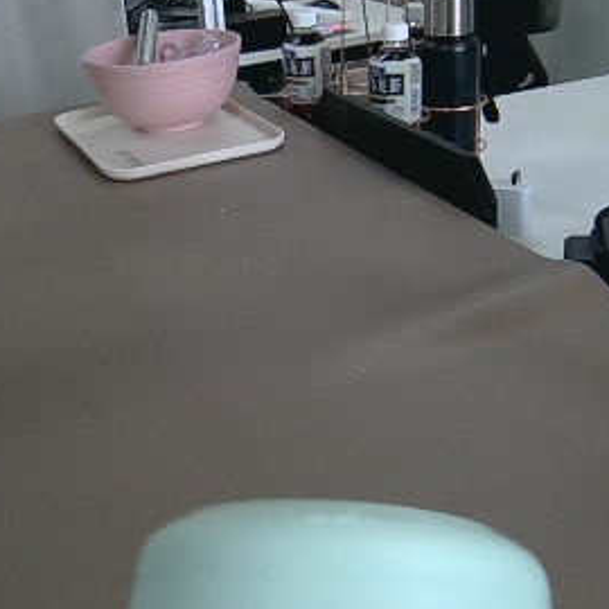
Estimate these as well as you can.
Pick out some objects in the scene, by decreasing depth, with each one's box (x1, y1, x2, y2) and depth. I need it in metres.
1. small bottle with label: [282, 9, 329, 115]; 1.321 m
2. pink bowl: [83, 29, 239, 133]; 1.236 m
3. white tray: [54, 102, 284, 180]; 1.228 m
4. small bottle with label: [368, 23, 422, 126]; 1.188 m

